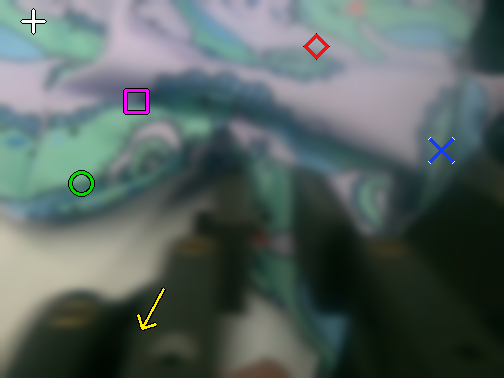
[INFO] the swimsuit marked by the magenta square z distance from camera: 11.0cm
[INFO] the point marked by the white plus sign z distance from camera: 13.7cm
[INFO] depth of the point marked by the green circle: 8.8cm
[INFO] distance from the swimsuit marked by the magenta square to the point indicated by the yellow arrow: 8.0cm
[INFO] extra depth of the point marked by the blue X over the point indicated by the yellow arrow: 8.6cm
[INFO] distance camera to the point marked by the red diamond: 16.4cm
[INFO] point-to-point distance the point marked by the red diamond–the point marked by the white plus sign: 12.5cm
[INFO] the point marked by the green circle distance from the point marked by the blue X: 13.1cm
